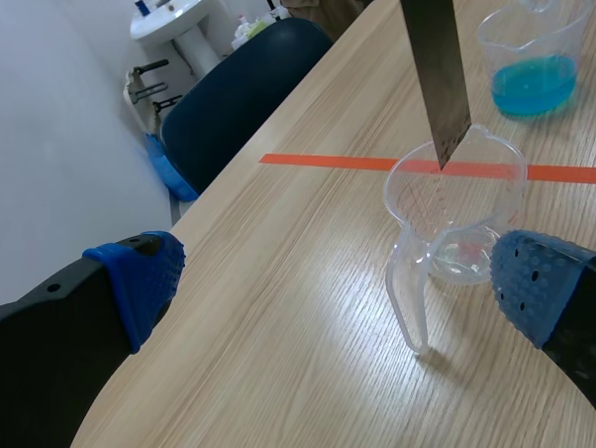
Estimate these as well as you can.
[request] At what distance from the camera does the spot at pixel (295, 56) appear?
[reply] approximately 75.9 cm
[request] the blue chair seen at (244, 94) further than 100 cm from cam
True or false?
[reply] false
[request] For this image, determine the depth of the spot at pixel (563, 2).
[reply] approximately 36.7 cm
